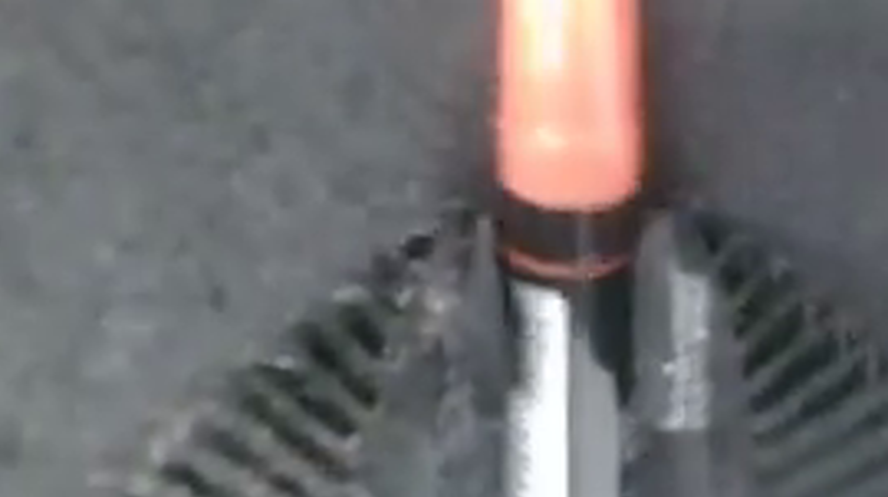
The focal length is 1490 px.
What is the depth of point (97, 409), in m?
0.121
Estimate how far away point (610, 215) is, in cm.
10.9
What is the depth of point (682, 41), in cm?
11.3
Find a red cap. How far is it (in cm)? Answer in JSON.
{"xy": [570, 14], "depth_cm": 10.3}
